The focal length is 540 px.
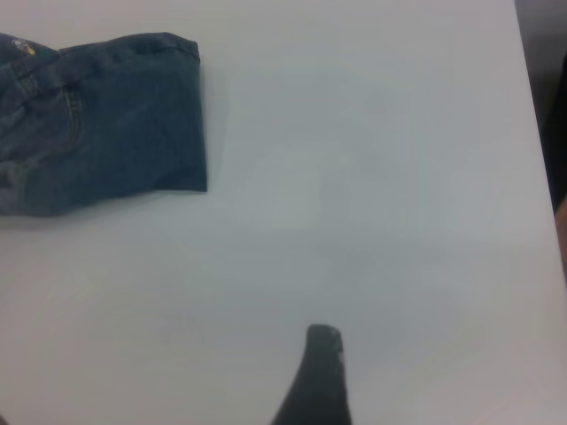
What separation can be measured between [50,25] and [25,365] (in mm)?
404

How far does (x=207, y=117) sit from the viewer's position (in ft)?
1.773

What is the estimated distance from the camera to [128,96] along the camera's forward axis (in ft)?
1.759

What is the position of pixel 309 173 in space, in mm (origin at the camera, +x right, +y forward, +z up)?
(29, 497, 41)

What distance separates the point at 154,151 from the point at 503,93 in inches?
13.77

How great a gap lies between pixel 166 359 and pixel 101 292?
81mm

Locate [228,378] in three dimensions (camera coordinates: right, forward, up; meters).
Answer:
(-0.037, 0.399, -0.119)

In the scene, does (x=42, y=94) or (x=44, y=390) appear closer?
(x=44, y=390)

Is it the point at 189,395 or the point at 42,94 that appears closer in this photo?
the point at 189,395

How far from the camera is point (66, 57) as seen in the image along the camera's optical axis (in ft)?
1.761

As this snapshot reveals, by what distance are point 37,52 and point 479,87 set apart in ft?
1.476

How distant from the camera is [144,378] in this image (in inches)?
15.78

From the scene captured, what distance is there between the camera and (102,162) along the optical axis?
506mm

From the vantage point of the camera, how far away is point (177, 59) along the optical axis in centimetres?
55.8

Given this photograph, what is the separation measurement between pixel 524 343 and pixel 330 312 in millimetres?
144

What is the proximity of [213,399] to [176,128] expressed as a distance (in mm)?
255

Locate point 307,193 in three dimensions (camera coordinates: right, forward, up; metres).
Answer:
(0.026, 0.485, 0.022)

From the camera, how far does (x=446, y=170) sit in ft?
1.625

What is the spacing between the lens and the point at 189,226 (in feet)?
1.536

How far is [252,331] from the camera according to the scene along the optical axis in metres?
0.417
